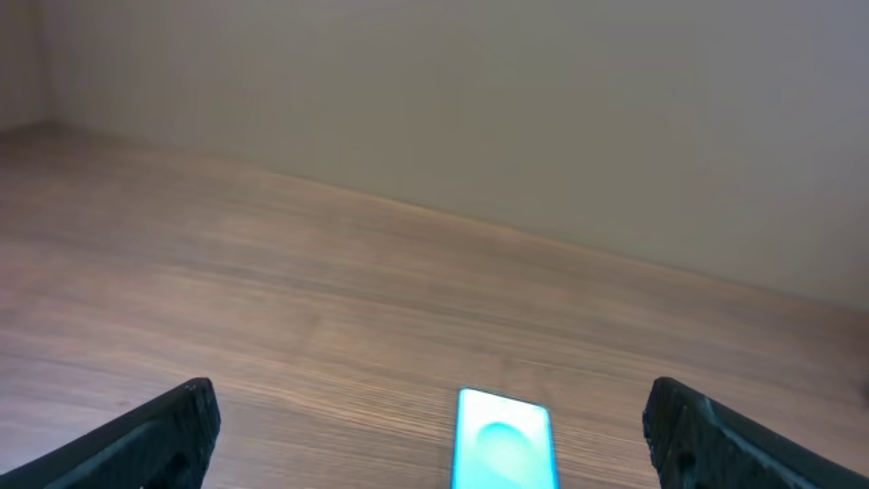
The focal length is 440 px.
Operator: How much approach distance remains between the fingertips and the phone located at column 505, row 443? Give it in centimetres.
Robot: Close to 14.3 centimetres.
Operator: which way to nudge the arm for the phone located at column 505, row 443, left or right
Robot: Right, I think.
